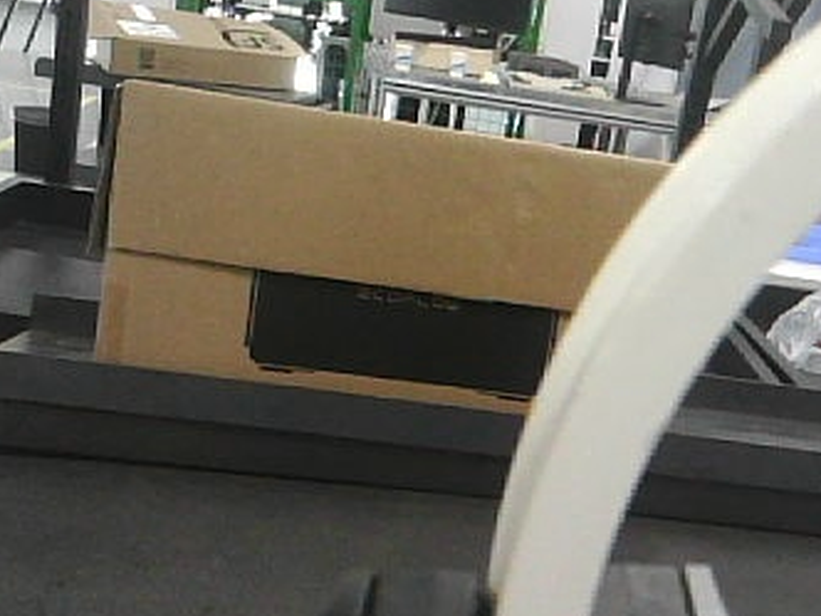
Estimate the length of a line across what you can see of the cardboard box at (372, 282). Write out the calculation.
Real size ≈ 21.1 cm
Opposite edges: (356, 392), (396, 125)
Apparent size = √((396 − 356)² + (392 − 125)²) = 270 px
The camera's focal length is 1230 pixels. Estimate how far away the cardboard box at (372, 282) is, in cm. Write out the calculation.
Distance from the camera = focal length × real size / apparent size = 1230 × 21.1 / 270 = 96.1 cm
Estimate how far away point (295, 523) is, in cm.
89.7
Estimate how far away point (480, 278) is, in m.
0.956
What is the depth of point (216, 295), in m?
0.936
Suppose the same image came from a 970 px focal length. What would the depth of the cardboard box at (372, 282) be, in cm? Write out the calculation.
Distance from the camera = focal length × real size / apparent size = 970 × 21.1 / 270 = 75.8 cm
